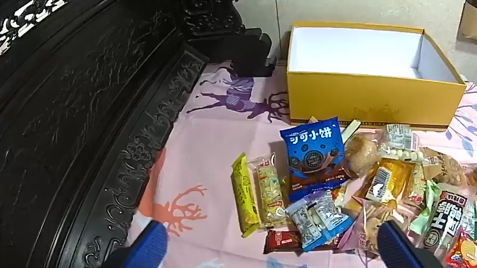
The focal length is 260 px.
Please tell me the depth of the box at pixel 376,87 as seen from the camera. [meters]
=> 0.385
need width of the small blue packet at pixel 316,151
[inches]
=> 3.2
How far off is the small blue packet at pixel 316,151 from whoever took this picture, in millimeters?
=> 368
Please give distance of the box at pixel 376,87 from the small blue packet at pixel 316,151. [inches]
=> 5.9
